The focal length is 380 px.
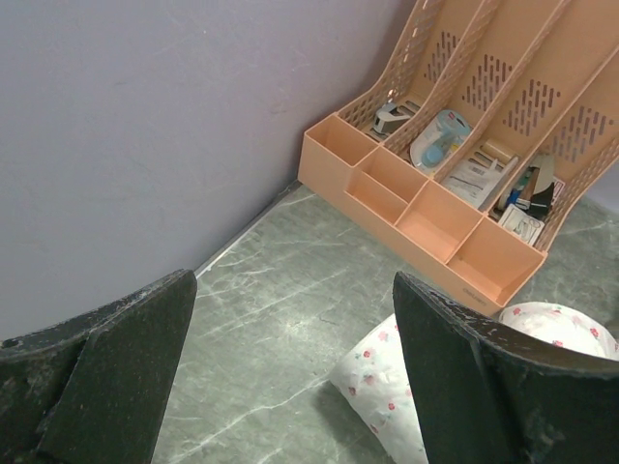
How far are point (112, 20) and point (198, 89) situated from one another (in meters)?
0.09

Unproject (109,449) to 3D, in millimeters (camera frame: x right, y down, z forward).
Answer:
(-43, 47, 81)

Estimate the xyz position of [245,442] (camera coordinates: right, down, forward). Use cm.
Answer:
(-6.2, 20.3, 36.7)

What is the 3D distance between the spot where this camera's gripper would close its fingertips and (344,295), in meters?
0.33

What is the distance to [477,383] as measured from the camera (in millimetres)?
87

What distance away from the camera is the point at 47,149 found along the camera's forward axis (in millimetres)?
236

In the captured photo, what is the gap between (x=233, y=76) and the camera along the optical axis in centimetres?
33.6

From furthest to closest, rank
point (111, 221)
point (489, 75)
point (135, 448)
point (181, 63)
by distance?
1. point (489, 75)
2. point (111, 221)
3. point (181, 63)
4. point (135, 448)

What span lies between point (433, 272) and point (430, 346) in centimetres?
39.3

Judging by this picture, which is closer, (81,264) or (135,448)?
(135,448)

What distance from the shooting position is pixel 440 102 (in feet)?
2.02

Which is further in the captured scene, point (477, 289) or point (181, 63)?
point (477, 289)

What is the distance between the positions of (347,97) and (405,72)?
0.462 ft

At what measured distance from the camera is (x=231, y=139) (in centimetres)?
39.0

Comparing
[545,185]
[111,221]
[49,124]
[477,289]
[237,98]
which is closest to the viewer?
[49,124]

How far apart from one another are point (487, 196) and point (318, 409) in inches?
15.16

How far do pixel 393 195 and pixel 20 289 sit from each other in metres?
0.40

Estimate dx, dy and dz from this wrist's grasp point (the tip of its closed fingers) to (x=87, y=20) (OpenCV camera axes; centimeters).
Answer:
(-12.6, -14.0, 6.2)

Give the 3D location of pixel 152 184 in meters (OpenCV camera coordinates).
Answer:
(-0.137, -0.044, 0.332)

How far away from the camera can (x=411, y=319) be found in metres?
0.13

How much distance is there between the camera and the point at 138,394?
0.10 metres

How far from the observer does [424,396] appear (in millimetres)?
119

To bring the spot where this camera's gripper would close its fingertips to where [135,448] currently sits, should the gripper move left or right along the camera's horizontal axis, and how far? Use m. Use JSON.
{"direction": "left", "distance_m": 0.045}

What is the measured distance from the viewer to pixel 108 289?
0.37 meters

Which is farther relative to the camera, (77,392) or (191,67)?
(191,67)

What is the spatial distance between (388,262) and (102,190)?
13.81 inches

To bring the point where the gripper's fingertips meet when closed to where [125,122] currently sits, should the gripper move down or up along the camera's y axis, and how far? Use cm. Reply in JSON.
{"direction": "up", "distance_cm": 10.0}
